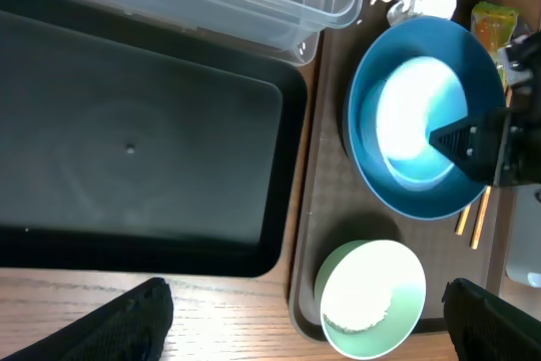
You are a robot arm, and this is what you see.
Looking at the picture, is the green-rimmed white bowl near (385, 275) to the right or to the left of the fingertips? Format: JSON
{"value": "right"}

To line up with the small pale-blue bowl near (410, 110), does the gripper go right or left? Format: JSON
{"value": "right"}

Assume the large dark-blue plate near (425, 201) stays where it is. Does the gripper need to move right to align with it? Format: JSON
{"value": true}

